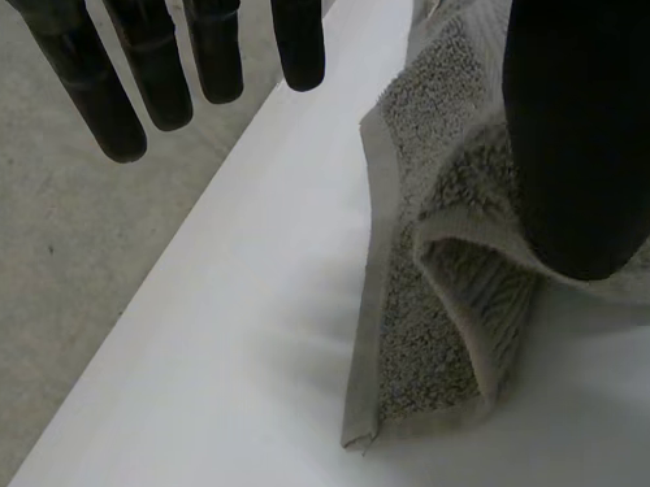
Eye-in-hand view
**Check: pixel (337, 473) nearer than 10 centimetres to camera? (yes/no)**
No

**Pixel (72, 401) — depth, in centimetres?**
49.6 centimetres

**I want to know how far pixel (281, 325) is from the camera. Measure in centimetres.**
27.4 centimetres

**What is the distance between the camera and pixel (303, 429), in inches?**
8.3 inches

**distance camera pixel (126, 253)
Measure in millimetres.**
559 millimetres

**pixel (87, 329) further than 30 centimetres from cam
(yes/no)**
Yes

